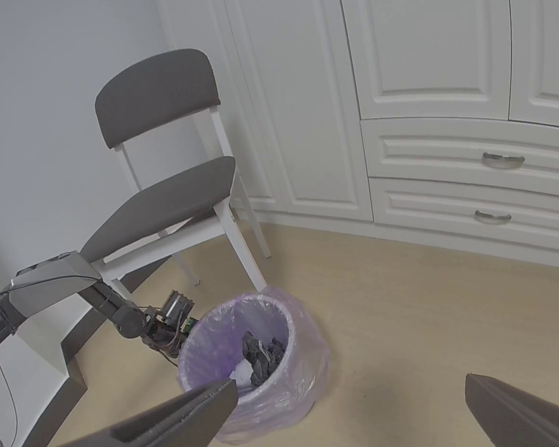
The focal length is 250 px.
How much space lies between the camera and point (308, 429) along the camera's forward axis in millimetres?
428

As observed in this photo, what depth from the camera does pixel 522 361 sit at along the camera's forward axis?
32.8 cm

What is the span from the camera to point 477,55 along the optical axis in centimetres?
39.6

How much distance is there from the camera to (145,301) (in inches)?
42.39

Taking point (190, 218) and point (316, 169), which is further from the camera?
point (316, 169)

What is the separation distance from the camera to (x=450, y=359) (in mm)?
425

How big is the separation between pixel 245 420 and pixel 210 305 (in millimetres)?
593

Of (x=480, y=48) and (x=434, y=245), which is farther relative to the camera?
(x=434, y=245)

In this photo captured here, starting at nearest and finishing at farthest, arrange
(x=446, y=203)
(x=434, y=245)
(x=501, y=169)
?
1. (x=501, y=169)
2. (x=446, y=203)
3. (x=434, y=245)

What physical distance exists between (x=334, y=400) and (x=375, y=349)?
0.166m

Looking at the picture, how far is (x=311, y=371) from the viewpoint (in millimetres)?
367

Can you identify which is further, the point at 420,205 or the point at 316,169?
the point at 316,169

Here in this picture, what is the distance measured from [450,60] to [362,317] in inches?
27.85

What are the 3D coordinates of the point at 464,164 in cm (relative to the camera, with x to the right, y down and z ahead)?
(48.1, -17.5, 53.9)

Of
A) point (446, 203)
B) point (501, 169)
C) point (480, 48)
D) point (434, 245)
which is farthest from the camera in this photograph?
point (434, 245)

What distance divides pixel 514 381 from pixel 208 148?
4.576 ft

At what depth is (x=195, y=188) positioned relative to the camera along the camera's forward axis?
0.567m

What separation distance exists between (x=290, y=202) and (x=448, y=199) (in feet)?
2.072

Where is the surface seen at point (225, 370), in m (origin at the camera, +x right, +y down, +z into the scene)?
(-0.130, 0.306, 0.486)

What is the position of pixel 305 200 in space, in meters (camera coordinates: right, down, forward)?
(0.104, -0.092, 1.019)

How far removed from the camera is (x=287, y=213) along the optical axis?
3.743 ft

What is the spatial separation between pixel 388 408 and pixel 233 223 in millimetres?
518

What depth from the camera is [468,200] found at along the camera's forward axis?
0.581 metres
